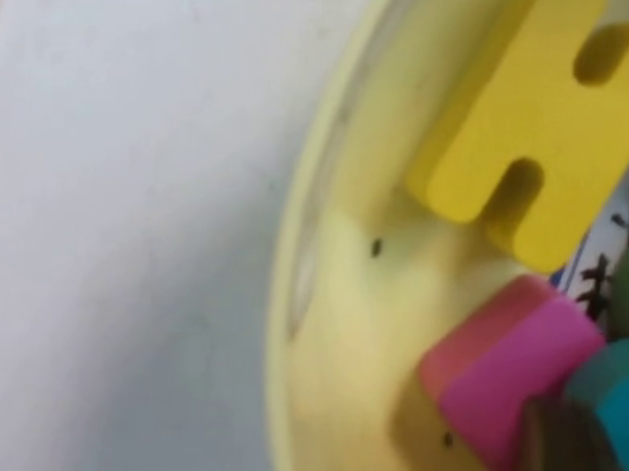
### What's the distance between the point at (386, 100) and the point at (97, 176)?
1: 0.7 inches 2: 1.6 inches
2

### Camera-to-point at (497, 192) range?
1: 4.6 inches 2: 11.0 inches 3: 7.1 inches 4: 3.0 inches
1

### Distance between the point at (456, 192) and the point at (473, 77) please
1: 1.1 inches 2: 2.3 inches 3: 4.9 inches 4: 0.5 inches
4

